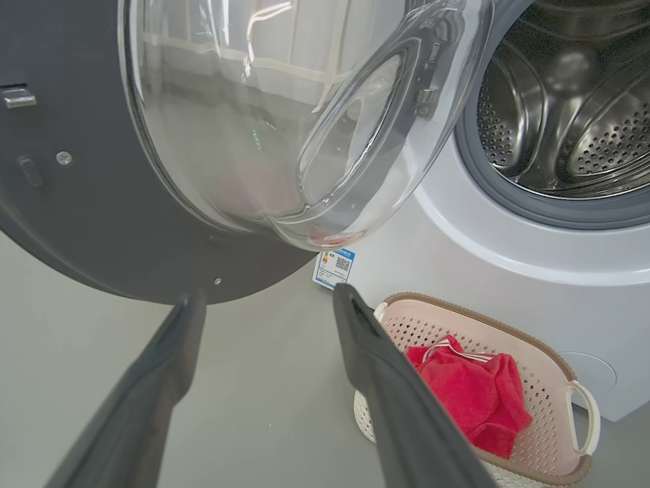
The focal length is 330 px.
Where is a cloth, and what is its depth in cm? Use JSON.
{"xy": [473, 381], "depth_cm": 39.4}
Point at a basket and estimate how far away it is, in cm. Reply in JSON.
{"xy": [548, 463], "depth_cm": 38.9}
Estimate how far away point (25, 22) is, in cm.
12.0
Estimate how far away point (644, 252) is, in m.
0.38
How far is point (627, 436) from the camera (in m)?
0.48
